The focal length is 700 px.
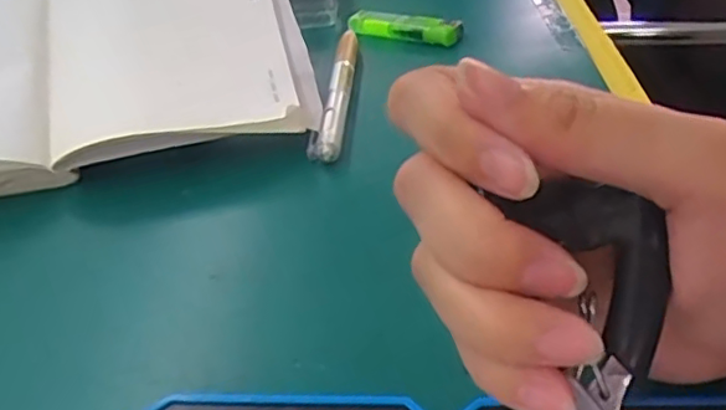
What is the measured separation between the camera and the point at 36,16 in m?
0.372

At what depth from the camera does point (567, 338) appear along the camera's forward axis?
0.502ft

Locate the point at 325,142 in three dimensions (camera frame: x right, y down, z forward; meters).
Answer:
(-0.017, -0.029, 0.320)

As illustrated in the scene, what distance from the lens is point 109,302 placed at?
1.093 ft

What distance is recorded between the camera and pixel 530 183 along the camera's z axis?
150 mm

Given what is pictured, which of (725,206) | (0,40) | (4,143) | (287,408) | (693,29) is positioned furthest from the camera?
(693,29)

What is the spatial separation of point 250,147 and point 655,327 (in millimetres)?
211

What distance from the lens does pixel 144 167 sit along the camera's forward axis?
32.6 centimetres

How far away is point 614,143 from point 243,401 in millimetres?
125

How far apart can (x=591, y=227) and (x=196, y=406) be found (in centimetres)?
12.0

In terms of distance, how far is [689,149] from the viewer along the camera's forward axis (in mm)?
148

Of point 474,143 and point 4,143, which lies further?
point 4,143

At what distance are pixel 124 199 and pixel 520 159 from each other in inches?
8.94

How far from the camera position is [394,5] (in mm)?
769

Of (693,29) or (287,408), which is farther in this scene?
(693,29)

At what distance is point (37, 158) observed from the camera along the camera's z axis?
306 mm

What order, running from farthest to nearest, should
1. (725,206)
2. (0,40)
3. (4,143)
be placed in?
1. (0,40)
2. (4,143)
3. (725,206)

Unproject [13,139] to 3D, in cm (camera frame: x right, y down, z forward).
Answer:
(-15.5, -2.9, 31.1)

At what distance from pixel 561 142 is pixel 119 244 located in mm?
238

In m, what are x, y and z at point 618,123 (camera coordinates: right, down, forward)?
(0.056, -0.018, 0.150)

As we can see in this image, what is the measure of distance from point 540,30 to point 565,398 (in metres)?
0.906

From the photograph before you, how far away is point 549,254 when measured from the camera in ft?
0.508

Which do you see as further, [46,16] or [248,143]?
[46,16]
